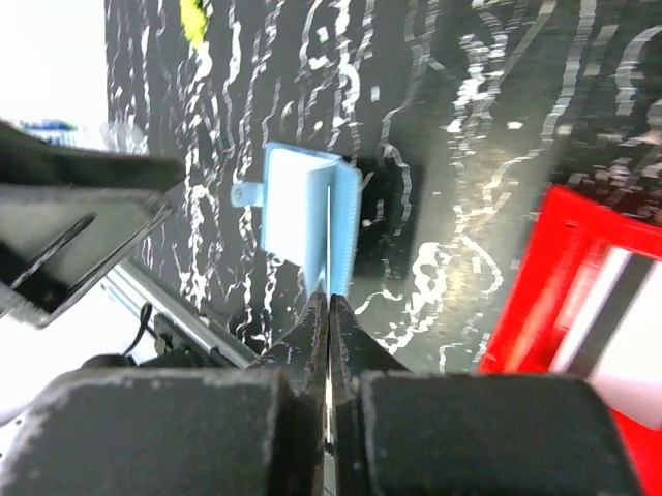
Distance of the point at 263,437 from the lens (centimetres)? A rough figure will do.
That's 3 centimeters.
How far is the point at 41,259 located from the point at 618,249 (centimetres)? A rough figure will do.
Best guess: 28 centimeters.
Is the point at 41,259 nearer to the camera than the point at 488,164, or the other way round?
I'd say the point at 41,259.
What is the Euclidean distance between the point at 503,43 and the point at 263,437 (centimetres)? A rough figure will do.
It's about 26 centimeters.
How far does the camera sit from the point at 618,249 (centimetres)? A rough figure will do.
Around 20 centimeters.
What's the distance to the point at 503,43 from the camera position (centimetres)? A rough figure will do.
Maybe 23 centimeters.
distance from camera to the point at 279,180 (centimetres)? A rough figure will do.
Looks like 36 centimeters.
